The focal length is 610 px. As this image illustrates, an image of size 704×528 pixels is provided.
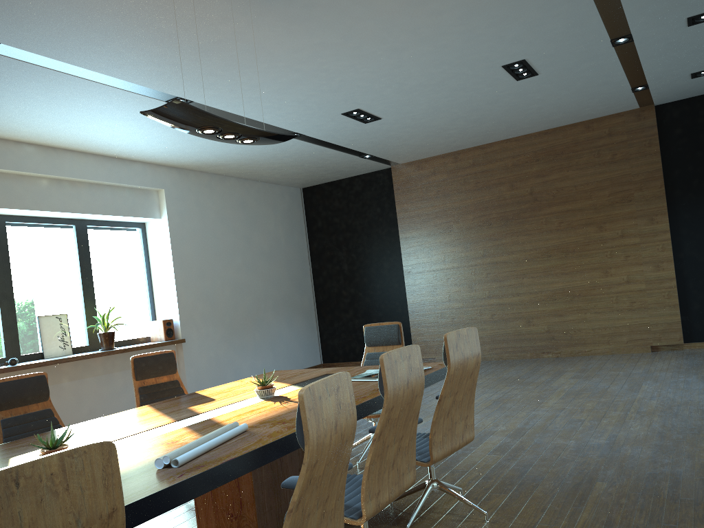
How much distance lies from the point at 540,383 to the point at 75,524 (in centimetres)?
716

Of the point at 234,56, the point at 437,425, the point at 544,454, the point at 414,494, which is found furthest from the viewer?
the point at 234,56

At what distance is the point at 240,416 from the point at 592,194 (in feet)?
26.1

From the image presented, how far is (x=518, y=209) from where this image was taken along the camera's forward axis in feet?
33.5

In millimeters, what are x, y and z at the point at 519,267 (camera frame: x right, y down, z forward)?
(2818, -410, 10253)

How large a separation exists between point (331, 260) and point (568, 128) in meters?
5.01

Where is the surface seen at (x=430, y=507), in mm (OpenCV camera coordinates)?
(495, 1366, 3861)

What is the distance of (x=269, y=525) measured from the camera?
358 cm

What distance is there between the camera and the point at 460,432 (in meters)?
3.69

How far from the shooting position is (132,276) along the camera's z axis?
923cm

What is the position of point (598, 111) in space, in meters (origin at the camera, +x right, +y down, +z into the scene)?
(3.71, -2.71, 9.16)

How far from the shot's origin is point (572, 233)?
9.80m

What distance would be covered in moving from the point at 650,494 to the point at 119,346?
290 inches

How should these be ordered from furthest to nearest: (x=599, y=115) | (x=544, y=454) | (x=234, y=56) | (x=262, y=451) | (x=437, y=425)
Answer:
(x=599, y=115) > (x=234, y=56) > (x=544, y=454) > (x=437, y=425) > (x=262, y=451)

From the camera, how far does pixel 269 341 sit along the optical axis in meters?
11.1

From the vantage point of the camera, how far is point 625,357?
908cm

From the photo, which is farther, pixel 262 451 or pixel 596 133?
pixel 596 133

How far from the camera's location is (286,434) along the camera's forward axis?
2787 mm

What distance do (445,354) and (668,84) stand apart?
682 cm

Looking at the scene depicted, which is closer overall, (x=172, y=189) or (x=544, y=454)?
(x=544, y=454)

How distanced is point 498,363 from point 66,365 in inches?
257

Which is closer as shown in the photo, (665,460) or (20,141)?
(665,460)

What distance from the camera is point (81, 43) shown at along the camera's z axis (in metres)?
5.00
